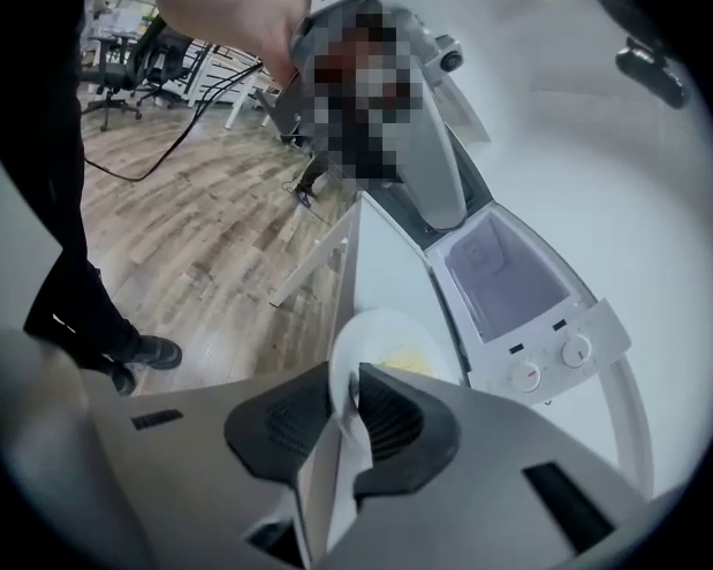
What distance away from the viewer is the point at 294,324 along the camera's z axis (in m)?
0.952

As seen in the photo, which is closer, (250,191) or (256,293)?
(256,293)

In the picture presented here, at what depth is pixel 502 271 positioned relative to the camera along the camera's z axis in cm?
51.1

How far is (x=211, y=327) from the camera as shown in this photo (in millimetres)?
621

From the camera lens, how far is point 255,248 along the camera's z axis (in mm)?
1001

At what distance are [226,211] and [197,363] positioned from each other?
0.962m

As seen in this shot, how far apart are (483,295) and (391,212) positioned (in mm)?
438

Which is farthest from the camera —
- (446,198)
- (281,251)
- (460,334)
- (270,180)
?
(270,180)

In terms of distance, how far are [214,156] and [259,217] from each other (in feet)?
2.797

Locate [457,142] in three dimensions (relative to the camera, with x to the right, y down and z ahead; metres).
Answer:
(0.228, -0.312, 0.289)

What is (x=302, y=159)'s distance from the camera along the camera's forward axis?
2.391m

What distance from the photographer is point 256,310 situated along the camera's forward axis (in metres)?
0.822

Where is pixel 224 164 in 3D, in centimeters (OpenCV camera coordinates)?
(-117.0, -107.7, 111.3)

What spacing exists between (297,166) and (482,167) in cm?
253.7

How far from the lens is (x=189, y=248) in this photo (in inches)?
26.66

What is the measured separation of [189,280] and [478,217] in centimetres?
114.4

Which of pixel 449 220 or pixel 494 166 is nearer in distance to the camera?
pixel 449 220

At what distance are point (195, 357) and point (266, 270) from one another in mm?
624

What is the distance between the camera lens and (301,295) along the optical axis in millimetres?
1092

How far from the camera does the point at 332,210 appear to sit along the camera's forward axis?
2066 millimetres

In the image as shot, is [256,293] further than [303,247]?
No

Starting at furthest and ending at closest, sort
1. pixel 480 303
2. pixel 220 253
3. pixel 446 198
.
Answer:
pixel 220 253 > pixel 480 303 > pixel 446 198

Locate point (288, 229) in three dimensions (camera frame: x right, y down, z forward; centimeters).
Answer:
(-55.6, -45.5, 133.1)
